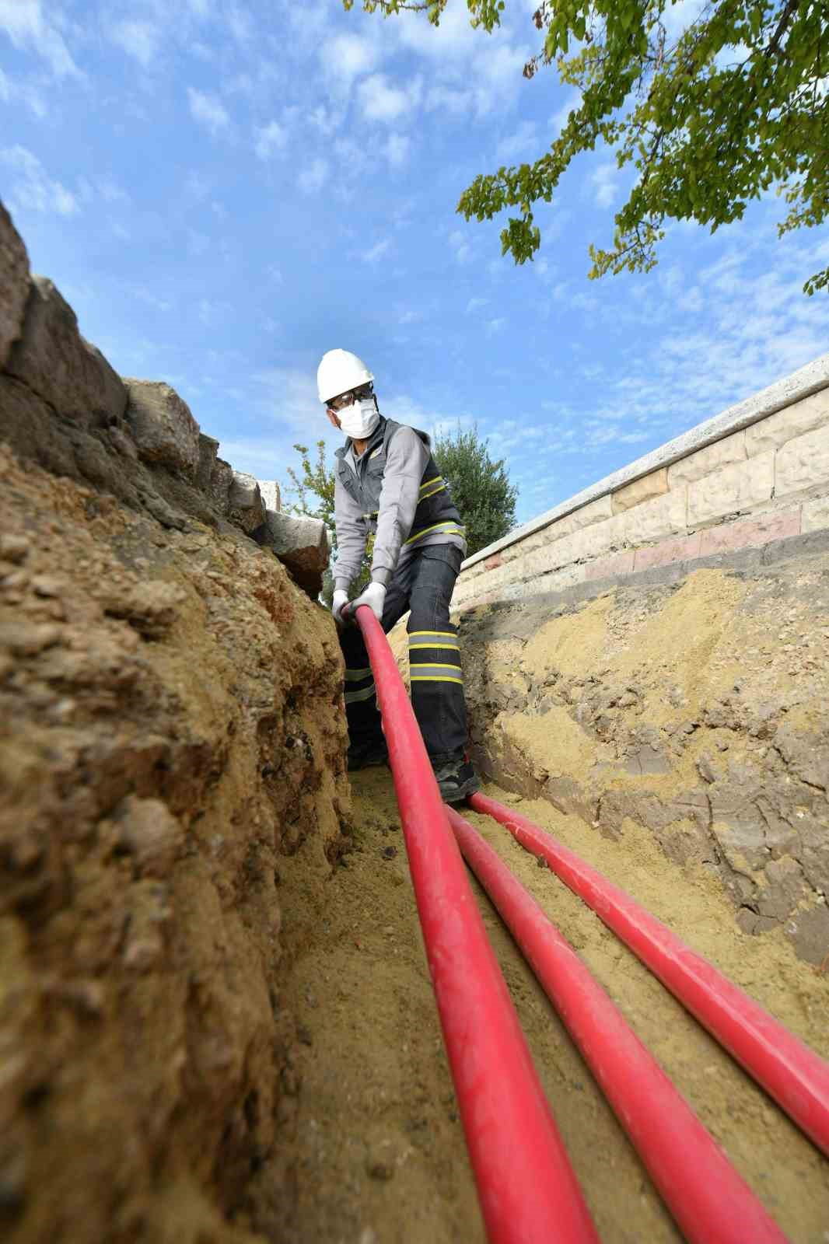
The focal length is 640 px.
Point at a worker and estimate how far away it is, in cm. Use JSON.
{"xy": [398, 570], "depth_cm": 258.5}
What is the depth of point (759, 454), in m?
2.320
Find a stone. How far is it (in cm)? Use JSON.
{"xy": [750, 532], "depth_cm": 212.4}
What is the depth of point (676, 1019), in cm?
120.3
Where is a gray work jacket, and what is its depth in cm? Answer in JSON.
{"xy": [390, 503], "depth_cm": 234.7}
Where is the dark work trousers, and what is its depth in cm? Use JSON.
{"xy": [422, 657], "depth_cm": 220.1}
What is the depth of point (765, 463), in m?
2.300
